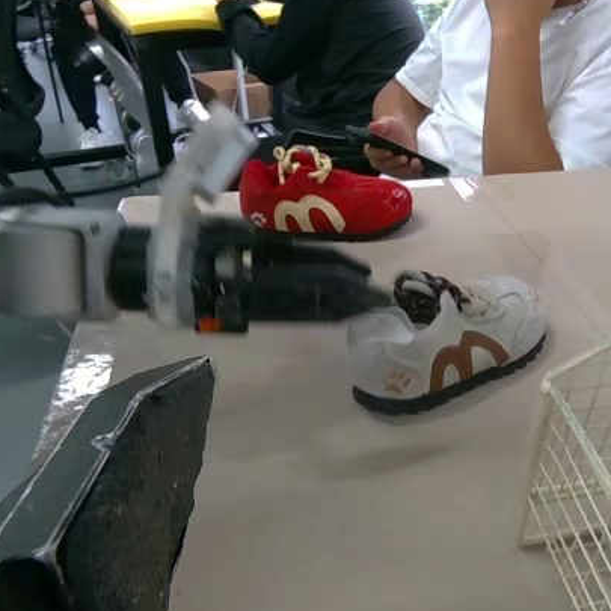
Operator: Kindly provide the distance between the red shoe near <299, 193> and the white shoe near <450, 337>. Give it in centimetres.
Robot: about 24.9 centimetres
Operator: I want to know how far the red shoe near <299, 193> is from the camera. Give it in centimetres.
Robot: about 52.5 centimetres
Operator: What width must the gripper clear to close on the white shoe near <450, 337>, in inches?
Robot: about 2.7 inches
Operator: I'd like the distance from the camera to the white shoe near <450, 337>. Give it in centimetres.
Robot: about 33.7 centimetres
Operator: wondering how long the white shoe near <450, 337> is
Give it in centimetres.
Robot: about 12.0 centimetres
